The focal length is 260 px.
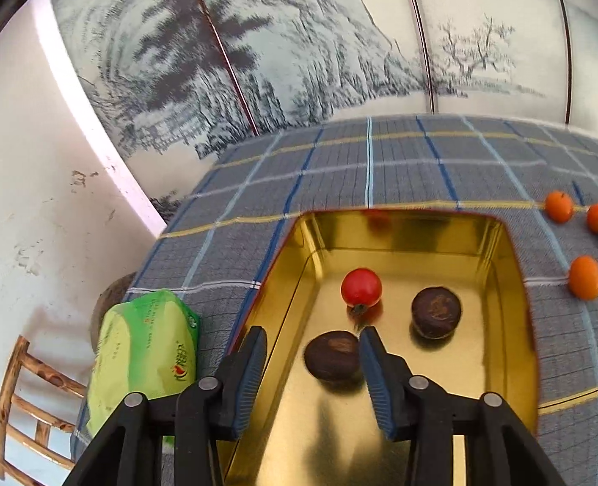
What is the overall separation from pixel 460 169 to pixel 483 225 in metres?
0.173

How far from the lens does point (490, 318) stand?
154 mm

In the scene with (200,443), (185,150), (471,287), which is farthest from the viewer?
(185,150)

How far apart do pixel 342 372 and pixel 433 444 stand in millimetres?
106

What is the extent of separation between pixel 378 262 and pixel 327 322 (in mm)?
73

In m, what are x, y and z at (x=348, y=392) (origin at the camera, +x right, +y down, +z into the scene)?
(0.033, 0.101, 0.154)

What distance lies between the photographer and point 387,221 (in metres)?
0.208

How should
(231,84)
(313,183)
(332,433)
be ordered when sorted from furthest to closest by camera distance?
1. (231,84)
2. (313,183)
3. (332,433)

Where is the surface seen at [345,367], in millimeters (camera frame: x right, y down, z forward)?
(28, 75, 144)

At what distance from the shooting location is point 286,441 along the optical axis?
5.45 inches

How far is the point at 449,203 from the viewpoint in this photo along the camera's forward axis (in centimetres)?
25.7

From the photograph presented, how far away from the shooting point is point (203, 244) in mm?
335

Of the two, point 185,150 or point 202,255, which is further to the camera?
point 185,150

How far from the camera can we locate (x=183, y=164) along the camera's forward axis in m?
0.767

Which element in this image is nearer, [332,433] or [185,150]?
[332,433]

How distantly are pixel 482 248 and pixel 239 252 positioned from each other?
0.829 feet

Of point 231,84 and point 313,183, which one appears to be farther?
point 231,84

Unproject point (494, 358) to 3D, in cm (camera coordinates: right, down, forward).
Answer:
(13.8, 7.8, 13.2)

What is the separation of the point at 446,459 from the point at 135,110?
3.034 ft

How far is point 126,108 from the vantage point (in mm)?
608

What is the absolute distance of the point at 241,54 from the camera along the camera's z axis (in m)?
0.529

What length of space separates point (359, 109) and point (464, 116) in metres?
0.278

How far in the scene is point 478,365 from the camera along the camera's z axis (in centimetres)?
13.5
